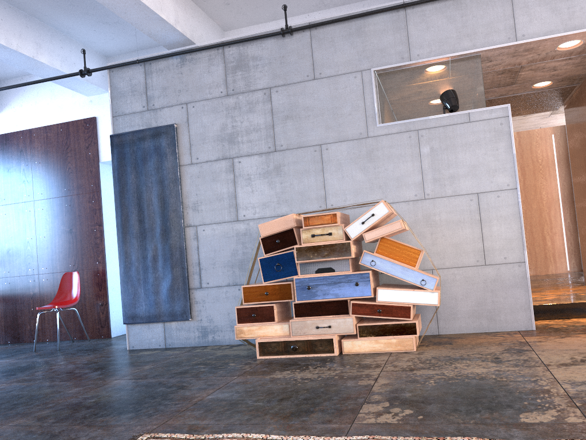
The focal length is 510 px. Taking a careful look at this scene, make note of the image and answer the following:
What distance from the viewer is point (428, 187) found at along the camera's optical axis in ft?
16.4

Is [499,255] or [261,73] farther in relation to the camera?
[261,73]

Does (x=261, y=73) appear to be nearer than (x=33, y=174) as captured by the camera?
Yes

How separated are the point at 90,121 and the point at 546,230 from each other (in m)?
7.87

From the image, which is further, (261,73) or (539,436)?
(261,73)

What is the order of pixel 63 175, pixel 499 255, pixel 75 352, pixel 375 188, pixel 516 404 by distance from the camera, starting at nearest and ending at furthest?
pixel 516 404, pixel 499 255, pixel 375 188, pixel 75 352, pixel 63 175

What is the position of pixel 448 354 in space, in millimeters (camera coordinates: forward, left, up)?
(3995, -1056, -975)

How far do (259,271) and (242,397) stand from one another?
7.43 ft

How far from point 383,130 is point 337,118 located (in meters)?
0.50

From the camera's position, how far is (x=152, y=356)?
5208 mm

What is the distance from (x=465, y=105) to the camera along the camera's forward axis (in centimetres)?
504

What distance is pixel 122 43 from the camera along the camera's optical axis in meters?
6.83

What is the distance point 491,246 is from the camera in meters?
4.84

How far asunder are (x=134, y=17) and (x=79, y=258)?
3.63 m

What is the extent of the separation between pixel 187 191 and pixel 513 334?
12.1ft

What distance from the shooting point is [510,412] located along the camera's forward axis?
8.31 ft

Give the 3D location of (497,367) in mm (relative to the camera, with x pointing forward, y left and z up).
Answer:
(3457, -1249, -930)

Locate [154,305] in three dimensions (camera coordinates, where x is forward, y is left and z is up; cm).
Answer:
(572, 180, -84)

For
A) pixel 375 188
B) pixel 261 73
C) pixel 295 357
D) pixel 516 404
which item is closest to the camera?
pixel 516 404

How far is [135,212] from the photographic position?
582 centimetres

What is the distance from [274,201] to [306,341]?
1.65 m

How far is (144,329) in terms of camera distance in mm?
5796

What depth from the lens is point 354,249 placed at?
4.49 metres
